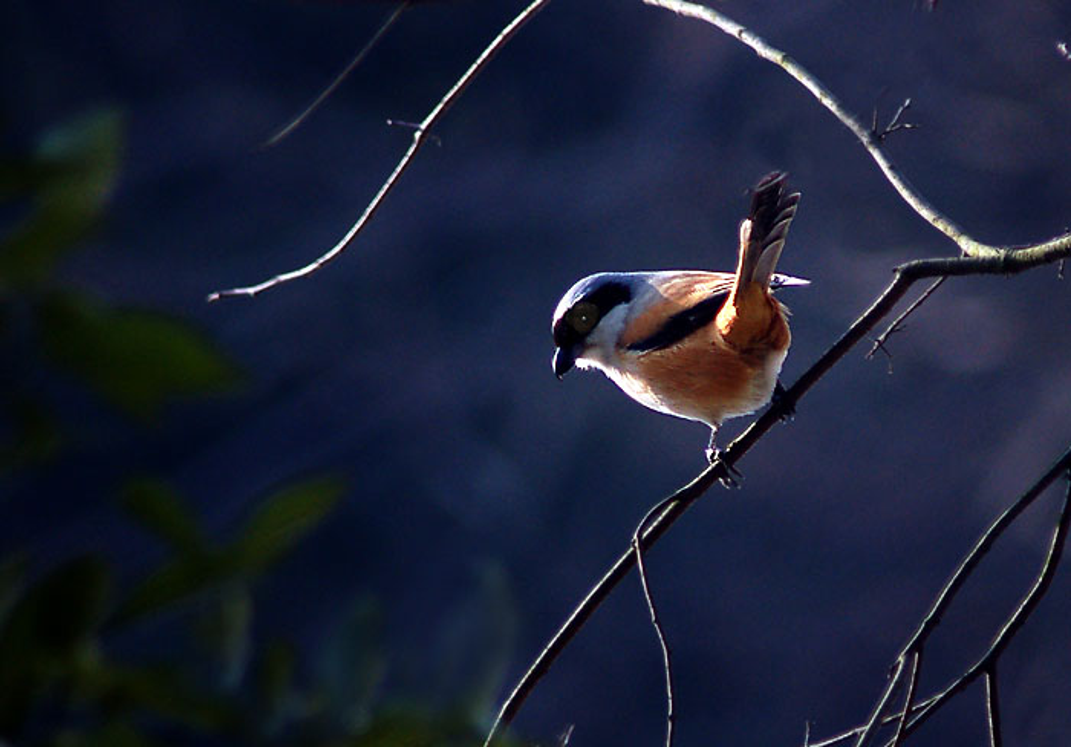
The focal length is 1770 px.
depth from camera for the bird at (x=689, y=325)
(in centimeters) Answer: 70.3
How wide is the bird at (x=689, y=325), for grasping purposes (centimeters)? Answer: 6.4
